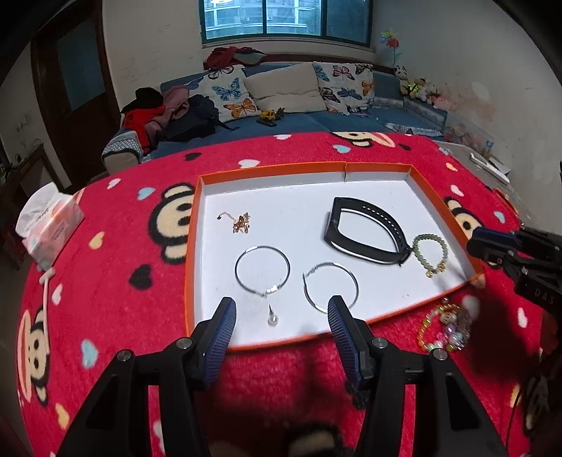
* **the spot at pixel (287,408) camera distance:** 12 centimetres
* **direct distance the spot at pixel (287,408)–the spot at pixel (393,267):** 16 centimetres
* **foreground pick, the spot at pixel (121,179) vs the spot at pixel (239,95):** the spot at pixel (121,179)
* **the spot at pixel (196,207) / the spot at pixel (371,193) distance:** 21 centimetres
